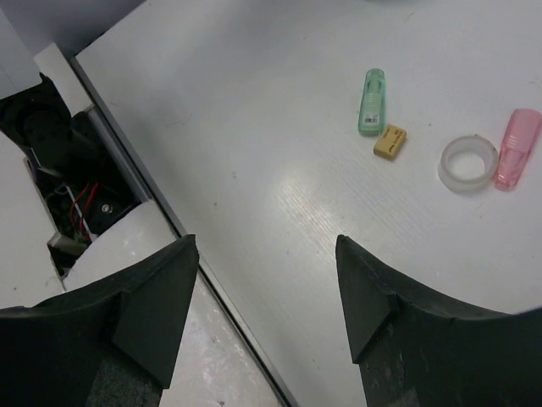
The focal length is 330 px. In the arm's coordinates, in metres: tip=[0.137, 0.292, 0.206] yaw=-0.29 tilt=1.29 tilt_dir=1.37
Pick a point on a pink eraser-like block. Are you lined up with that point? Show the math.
Pink eraser-like block: at (523, 127)
Spot straight below the gripper: (327, 297)
Error right in the image ~ 0.197 m
Error up in the image ~ 0.150 m
Image right, in the arm's axes = (cos(yaw), sin(yaw)) = (cos(-0.29), sin(-0.29)) = (0.958, -0.286)
Image up, in the arm's axes = (-sin(yaw), cos(yaw)) = (0.286, 0.958)
Move = error right * image right + error up * image up = 0.197 * (0.958, -0.286) + 0.150 * (0.286, 0.958) = (0.232, 0.087) m
Target = tip + move = (0.137, 0.292) + (0.232, 0.087) = (0.369, 0.379) m
Distance to move = sqrt(0.232**2 + 0.087**2) = 0.248 m
Lined up (within 0.02 m)? 0.248 >= 0.02, so no
